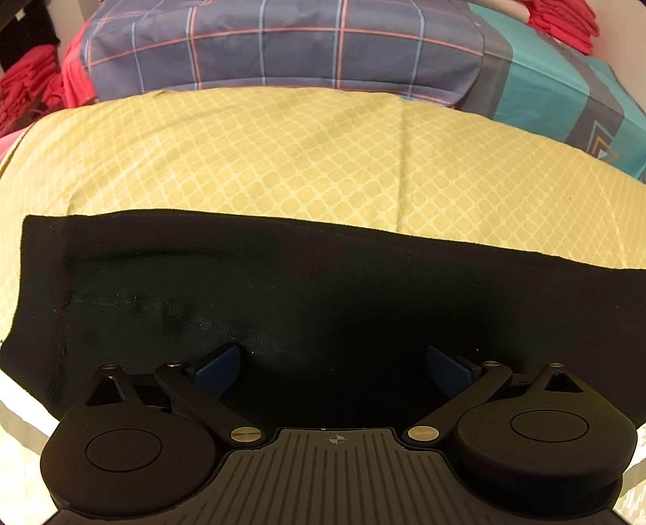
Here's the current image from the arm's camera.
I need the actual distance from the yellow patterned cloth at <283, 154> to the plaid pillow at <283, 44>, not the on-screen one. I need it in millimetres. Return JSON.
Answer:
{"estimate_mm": 496}
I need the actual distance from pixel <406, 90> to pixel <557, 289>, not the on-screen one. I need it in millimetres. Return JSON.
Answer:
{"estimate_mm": 574}
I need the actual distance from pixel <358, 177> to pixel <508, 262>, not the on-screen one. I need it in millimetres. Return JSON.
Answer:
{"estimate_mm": 108}
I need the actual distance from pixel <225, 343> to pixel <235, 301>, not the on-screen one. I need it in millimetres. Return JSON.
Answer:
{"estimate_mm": 22}
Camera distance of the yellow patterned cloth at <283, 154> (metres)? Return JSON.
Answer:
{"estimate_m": 0.187}
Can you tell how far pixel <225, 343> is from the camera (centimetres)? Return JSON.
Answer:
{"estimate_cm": 13.7}
